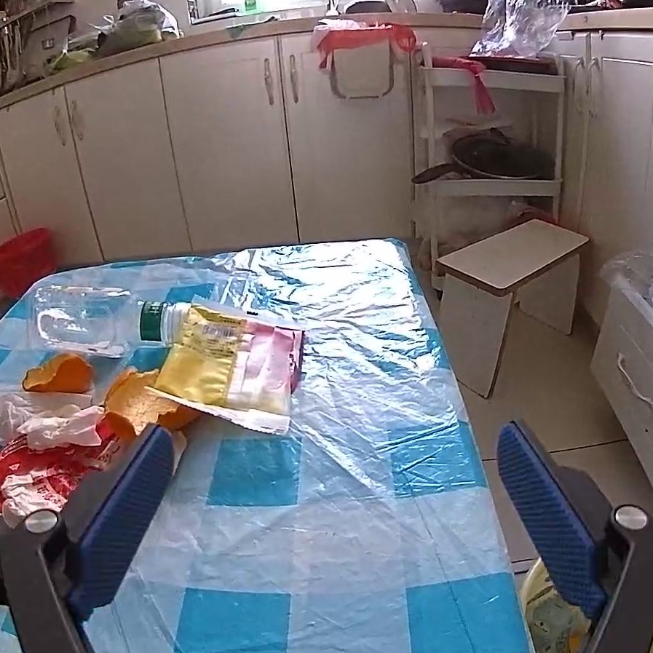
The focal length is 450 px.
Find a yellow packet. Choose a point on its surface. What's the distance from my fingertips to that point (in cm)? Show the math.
Where the fingertips would meet: at (339, 433), depth ≈ 12.9 cm
Yellow packet: at (199, 365), depth ≈ 31.8 cm
Ahead = object depth - fingertip depth = 31.8 - 12.9 = 18.9 cm
Right of the fingertips ≈ -10.1 cm
Down from the fingertips ≈ 0.5 cm
Total distance = sqrt(ahead^2 + right^2 + down^2) = sqrt(18.9^2 + (-10.1)^2 + 0.5^2) = 21.4 cm
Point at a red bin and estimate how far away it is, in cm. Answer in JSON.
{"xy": [26, 257], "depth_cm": 124.2}
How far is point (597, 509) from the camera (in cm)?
7.3
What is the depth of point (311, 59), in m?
1.117
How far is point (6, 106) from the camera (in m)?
1.149
